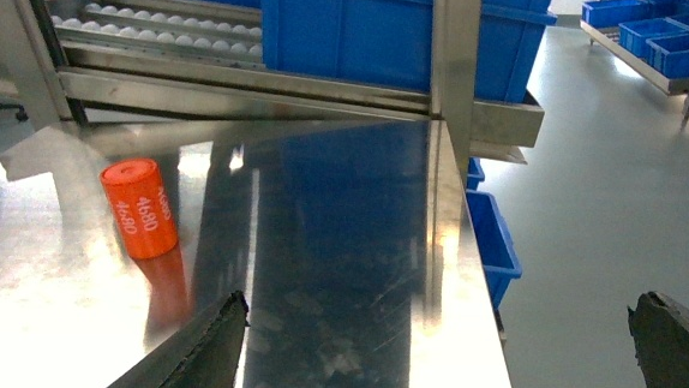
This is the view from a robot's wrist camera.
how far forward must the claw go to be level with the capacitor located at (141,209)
Looks like 279 millimeters.
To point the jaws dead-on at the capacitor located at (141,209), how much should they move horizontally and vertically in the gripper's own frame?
The gripper should go 236 millimeters to the left and 151 millimeters down.
